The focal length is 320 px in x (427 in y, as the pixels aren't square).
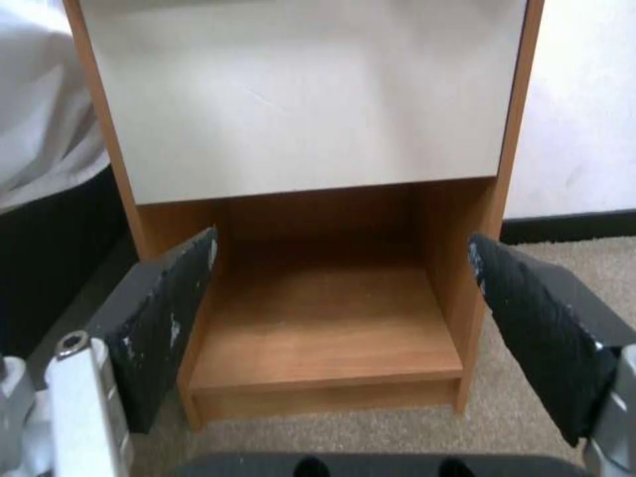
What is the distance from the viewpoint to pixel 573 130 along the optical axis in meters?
0.626

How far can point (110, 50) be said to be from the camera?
0.264m

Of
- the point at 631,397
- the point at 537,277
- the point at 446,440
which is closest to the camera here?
the point at 631,397

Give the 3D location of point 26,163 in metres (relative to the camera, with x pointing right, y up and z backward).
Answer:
(-0.253, 0.047, -0.278)

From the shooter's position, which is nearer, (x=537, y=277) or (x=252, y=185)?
(x=537, y=277)

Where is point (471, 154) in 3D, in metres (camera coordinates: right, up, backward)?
(0.149, 0.059, -0.310)

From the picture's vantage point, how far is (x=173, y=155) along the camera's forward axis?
0.966 ft

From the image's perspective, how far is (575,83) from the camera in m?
0.592

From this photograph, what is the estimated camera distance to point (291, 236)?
67.6cm

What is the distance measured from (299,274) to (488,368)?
1.107 feet

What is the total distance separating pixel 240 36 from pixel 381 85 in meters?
0.119

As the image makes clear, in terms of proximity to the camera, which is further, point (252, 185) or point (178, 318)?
point (252, 185)

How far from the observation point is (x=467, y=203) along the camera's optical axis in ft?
1.271

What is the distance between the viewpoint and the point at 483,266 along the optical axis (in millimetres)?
110

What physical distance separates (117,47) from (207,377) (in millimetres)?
323

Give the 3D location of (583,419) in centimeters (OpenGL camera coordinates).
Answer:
(6.3, -3.2, -7.5)

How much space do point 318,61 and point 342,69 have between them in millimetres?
20

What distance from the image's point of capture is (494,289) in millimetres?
105

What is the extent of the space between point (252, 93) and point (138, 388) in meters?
0.228

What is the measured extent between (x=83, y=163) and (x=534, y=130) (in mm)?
737

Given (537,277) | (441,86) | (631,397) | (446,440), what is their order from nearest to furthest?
(631,397)
(537,277)
(441,86)
(446,440)

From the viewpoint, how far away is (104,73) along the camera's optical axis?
0.273 m

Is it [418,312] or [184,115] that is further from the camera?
[418,312]
